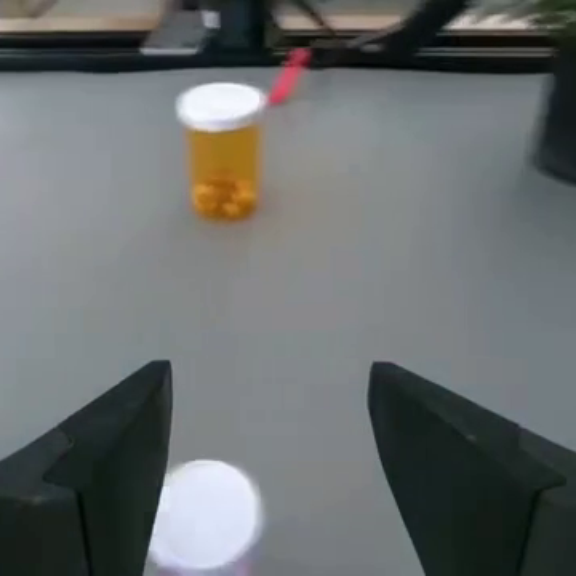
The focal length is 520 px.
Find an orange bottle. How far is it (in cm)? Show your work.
Position in the image: (223, 152)
Endpoints: (221, 82), (221, 220)
Apparent span = 220 - 82 = 138 px
True span ≈ 7.5 cm
Depth = focal length × true span / apparent span = 520 × 7.5 / 138 = 28.3 cm
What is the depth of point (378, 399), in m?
0.10
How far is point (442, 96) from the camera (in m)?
0.41
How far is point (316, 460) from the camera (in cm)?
19.3
